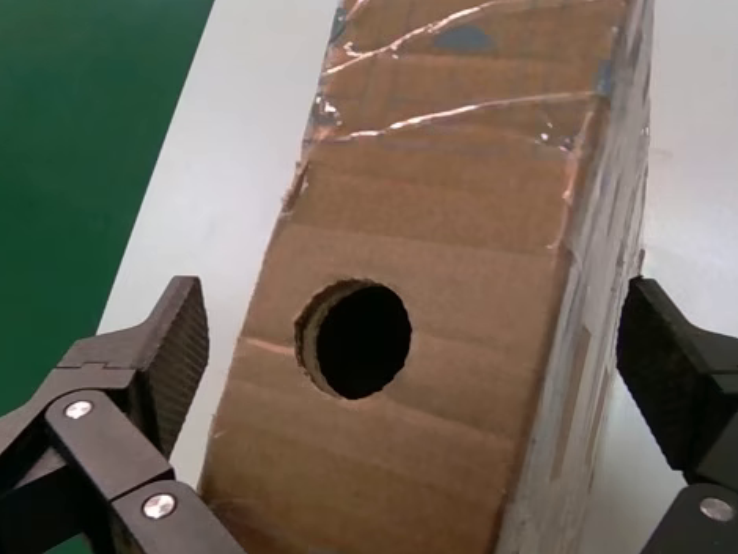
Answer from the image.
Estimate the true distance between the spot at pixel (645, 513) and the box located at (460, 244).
0.250 meters
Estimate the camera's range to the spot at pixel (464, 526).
0.102 meters
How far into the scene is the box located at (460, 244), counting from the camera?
0.111 meters
